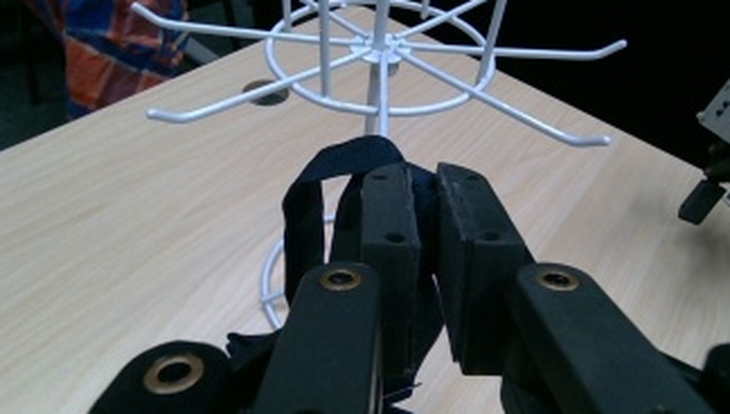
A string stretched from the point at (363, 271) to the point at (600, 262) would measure 398 millimeters.
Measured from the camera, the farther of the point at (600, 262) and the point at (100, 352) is the point at (600, 262).
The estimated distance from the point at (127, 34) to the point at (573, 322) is 1016 millimeters.
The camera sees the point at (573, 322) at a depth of 64 millimeters.
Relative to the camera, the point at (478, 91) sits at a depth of 193 millimeters.
